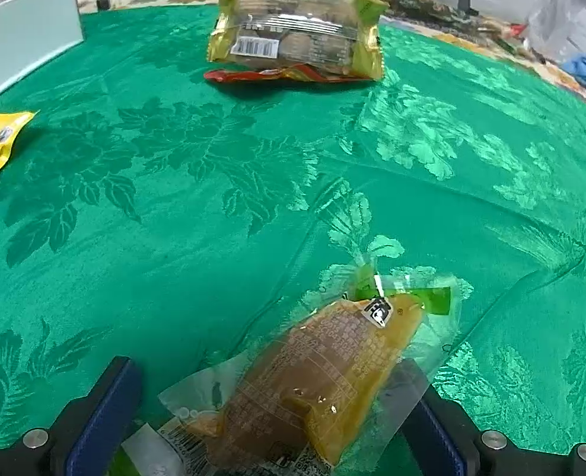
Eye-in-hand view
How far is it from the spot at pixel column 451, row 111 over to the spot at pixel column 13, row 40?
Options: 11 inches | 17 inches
17 inches

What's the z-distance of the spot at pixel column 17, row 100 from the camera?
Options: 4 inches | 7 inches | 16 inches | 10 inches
10 inches

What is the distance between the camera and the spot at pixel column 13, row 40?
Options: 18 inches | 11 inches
11 inches

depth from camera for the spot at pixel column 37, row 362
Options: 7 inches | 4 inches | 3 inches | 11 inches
4 inches

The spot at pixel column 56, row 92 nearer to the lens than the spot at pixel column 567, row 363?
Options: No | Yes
No

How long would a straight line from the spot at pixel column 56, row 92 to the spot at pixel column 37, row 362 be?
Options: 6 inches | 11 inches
11 inches

